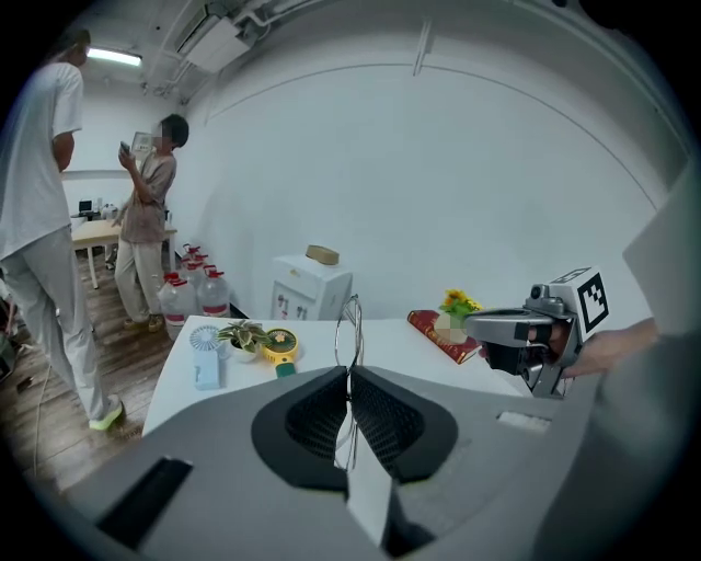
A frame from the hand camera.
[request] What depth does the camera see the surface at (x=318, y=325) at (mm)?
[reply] About 494 millimeters
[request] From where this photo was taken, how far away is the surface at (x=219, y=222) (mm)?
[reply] About 1388 millimeters
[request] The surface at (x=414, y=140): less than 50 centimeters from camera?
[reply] No
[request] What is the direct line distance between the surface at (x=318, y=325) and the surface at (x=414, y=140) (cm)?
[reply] About 97.6 centimeters
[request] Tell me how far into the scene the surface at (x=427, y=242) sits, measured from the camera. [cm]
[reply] About 74.1 centimeters
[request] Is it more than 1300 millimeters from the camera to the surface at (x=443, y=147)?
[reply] No
